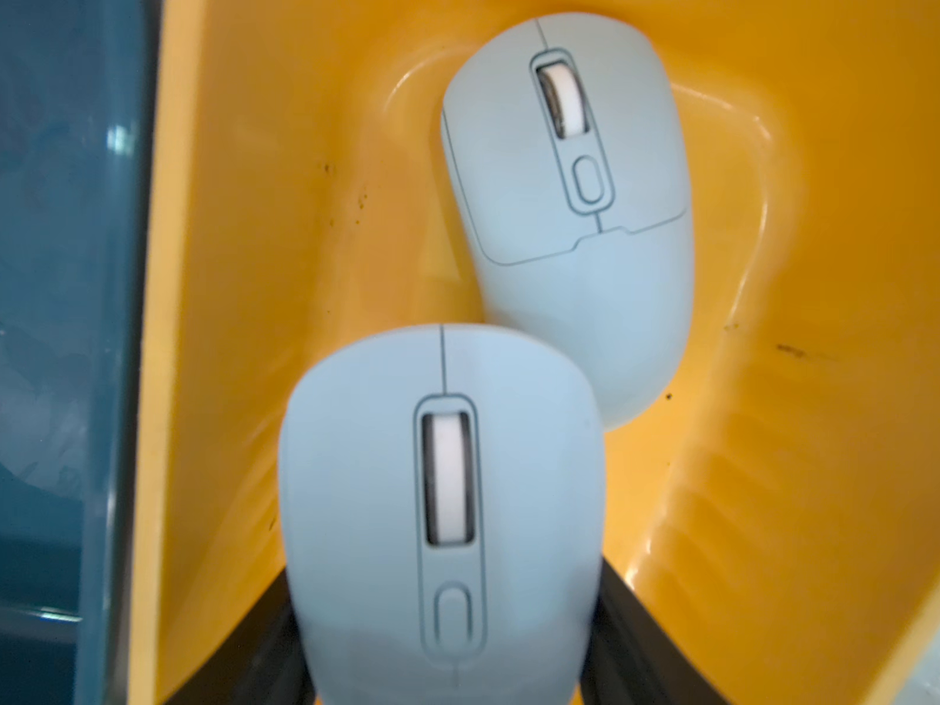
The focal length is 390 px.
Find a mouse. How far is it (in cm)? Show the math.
Pixel: (441, 434)
Opposite edges: (280, 514), (604, 514)
Size in pixels = 604 − 280 = 324 px
Actual size ≈ 5.4 cm
Depth = focal length × actual size / size in pixels = 390 × 5.4 / 324 = 6.5 cm
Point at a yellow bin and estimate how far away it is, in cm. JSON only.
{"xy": [817, 478], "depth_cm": 10.7}
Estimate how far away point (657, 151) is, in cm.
8.7
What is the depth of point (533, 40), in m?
0.091
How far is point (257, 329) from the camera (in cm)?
9.3
